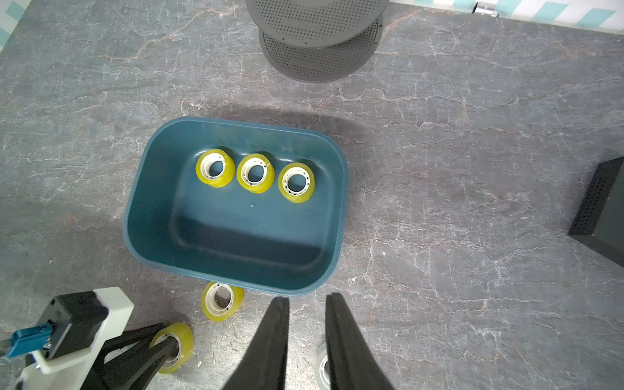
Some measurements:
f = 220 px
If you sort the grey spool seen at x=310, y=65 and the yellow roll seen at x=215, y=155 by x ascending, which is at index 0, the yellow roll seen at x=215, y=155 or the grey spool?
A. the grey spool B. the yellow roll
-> B. the yellow roll
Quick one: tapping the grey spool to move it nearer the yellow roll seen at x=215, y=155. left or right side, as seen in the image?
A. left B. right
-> B. right
